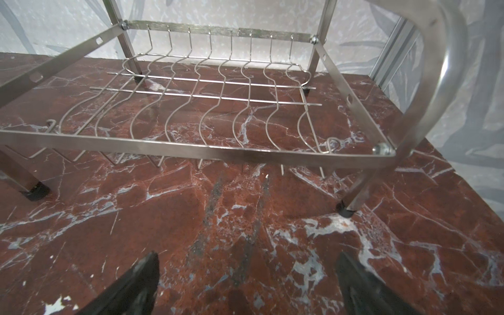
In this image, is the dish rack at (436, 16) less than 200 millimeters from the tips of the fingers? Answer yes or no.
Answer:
Yes
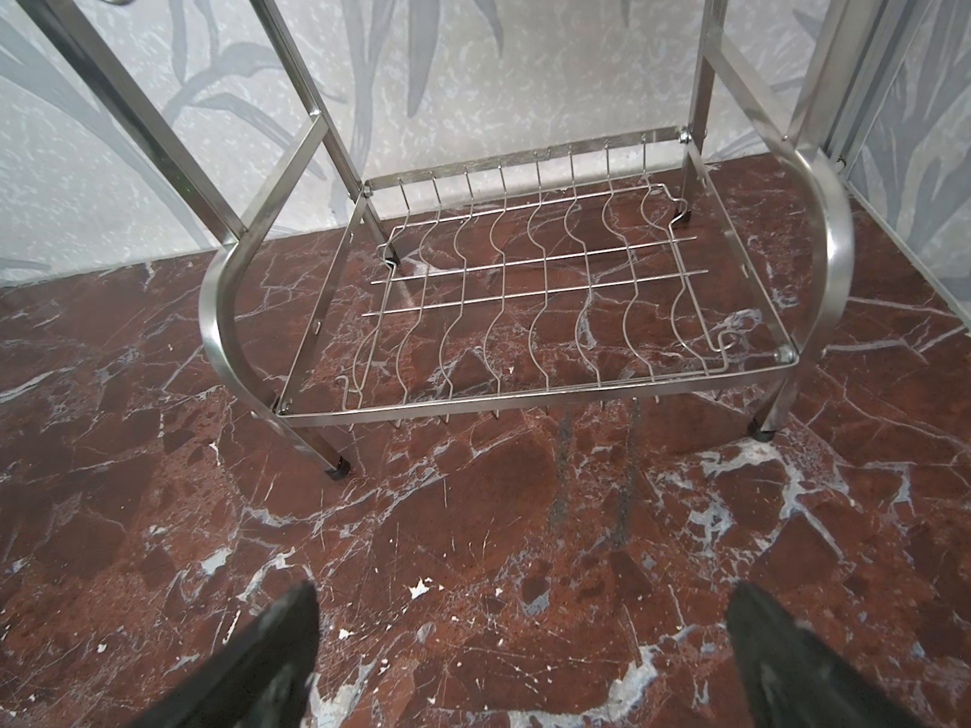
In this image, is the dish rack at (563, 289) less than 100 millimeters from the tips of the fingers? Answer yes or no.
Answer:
No
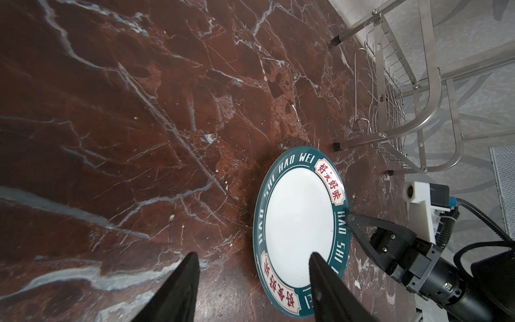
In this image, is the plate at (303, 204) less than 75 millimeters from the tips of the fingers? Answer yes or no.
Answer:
No
